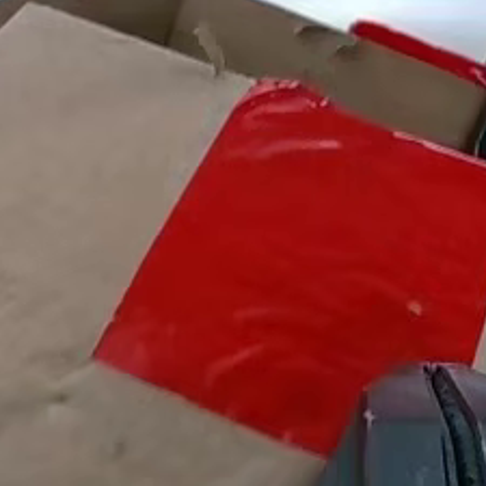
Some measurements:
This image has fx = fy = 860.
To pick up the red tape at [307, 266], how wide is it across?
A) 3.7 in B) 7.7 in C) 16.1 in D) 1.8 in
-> D) 1.8 in
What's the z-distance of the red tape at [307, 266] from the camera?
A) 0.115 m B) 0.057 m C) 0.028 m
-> A) 0.115 m
